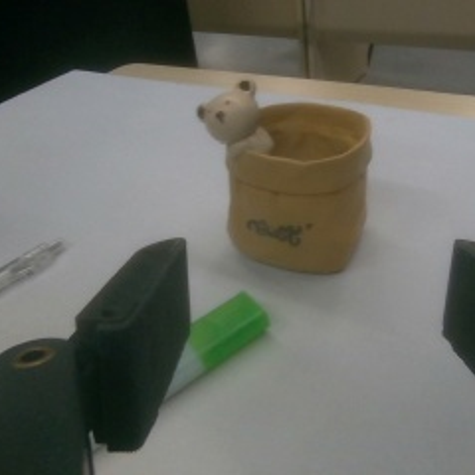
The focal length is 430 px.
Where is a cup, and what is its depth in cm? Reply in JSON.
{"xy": [301, 189], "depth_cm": 21.1}
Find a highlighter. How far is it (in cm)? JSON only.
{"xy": [220, 329], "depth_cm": 20.7}
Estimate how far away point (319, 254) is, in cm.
23.8
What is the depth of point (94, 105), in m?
0.49
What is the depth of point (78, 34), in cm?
110.3
